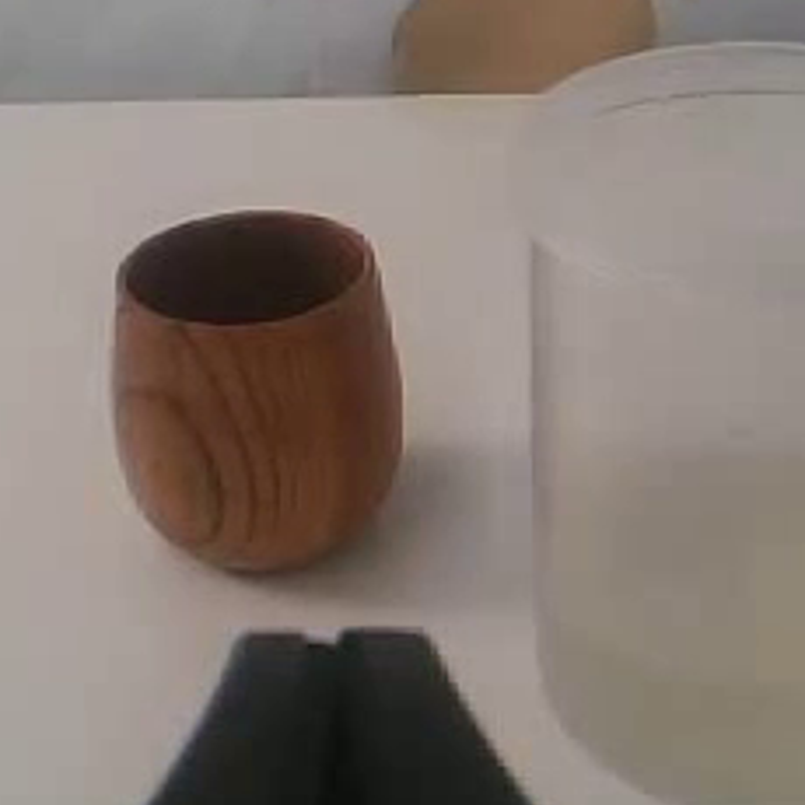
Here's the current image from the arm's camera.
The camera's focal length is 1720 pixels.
What depth does the camera see the brown wooden cup at 257,393 at, in centimetres? Answer in a sentence.
The photo places the brown wooden cup at 257,393 at a depth of 40.3 centimeters.
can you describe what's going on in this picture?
two containers stand on a pale, plain surface, a rounded brown one with visible grain and a bigger cloudy see-through one that runs out of frame. dark gripper tips poke in from below, and part of a tan rounded shape shows past the far edge of the surface.
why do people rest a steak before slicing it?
resting helps the meat hold on to its juices so less runs out when you cut it.
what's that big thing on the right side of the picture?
it's a frosted, see-through container that looks like a large plastic cup.
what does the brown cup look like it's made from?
wood, by the look of it
Find the distance between the frosted unmarked plastic cup at 754,432 and the camera. Answer in centimetres. Answer in a sentence.
As far as I can tell, the frosted unmarked plastic cup at 754,432 is 31.9 centimeters from the camera.
